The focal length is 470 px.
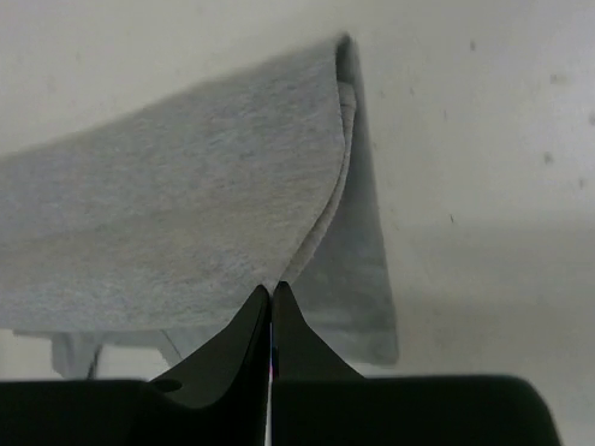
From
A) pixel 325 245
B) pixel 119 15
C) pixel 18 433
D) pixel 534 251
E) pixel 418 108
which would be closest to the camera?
pixel 18 433

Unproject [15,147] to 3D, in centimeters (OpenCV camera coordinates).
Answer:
(-25.2, -6.8, 41.6)

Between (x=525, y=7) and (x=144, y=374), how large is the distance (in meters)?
0.312

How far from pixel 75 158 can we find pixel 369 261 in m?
0.248

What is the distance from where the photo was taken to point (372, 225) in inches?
8.86

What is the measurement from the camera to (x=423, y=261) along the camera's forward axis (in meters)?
0.212

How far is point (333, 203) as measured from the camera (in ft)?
0.716

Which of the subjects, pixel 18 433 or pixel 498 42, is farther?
pixel 498 42

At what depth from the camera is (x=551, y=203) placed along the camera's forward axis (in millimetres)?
182

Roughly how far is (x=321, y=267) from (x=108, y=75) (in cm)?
21.3

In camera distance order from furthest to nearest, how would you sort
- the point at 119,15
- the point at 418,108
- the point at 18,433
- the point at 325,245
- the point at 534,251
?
the point at 119,15
the point at 325,245
the point at 418,108
the point at 534,251
the point at 18,433

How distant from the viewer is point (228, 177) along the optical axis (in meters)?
0.264

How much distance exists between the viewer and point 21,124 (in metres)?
0.406

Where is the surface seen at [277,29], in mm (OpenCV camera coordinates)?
(-11, -101, 249)

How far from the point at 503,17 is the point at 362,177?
0.285 feet

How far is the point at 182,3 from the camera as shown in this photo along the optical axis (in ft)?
0.941

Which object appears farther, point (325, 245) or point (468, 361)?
point (325, 245)

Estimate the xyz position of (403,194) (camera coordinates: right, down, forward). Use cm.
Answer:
(4.8, -1.3, 21.6)

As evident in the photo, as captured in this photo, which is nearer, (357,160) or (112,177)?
(357,160)

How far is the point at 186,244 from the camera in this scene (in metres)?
0.260

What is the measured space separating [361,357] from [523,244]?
93 millimetres

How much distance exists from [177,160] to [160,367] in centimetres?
14.3

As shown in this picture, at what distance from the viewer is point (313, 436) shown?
1.22 inches
